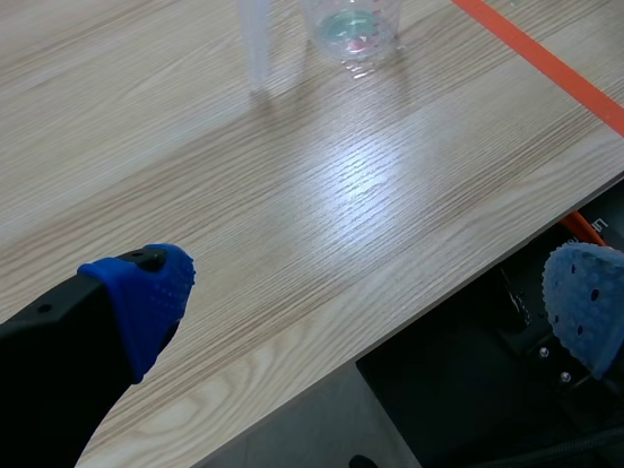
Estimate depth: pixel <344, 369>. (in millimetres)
260 millimetres
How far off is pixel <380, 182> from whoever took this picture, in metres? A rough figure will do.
0.31 metres
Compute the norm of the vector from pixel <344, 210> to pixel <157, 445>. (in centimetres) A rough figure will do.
18 centimetres
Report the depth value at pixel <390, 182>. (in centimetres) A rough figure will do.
30 centimetres
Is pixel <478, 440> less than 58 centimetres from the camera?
yep
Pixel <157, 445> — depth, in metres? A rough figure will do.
0.25 metres
